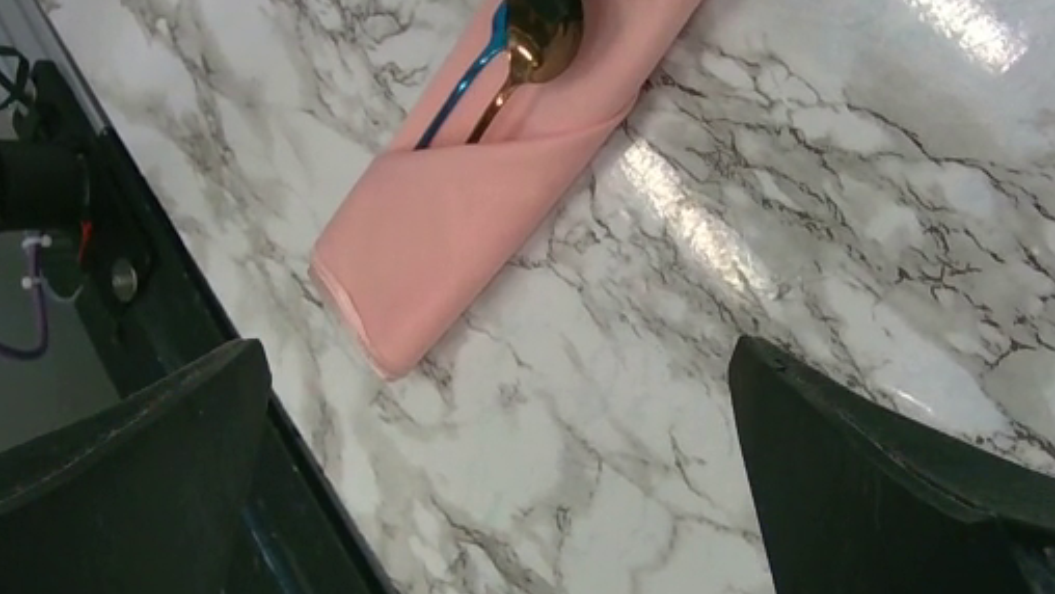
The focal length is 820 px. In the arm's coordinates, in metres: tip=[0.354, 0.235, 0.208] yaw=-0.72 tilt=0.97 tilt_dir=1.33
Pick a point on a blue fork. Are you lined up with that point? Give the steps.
Blue fork: pixel (462, 88)
Where the gripper would land if lowered straight down: (794, 275)
Gap right in the picture ≈ -0.145 m
Gap up in the picture ≈ 0.082 m
Picture right, in the arm's axes = (cos(yaw), sin(yaw)) = (cos(-0.72), sin(-0.72)) = (0.752, -0.659)
Picture up, in the arm's axes = (-sin(yaw), cos(yaw)) = (0.659, 0.752)
Move = gap right · picture right + gap up · picture up = -0.145 · (0.752, -0.659) + 0.082 · (0.659, 0.752) = (-0.055, 0.157) m
Target = tip + move = (0.354, 0.235) + (-0.055, 0.157) = (0.299, 0.392) m
Distance to move = √((-0.055)² + 0.157²) = 0.166 m
Lined up (within 0.02 m)? 0.166 ≥ 0.02, so no
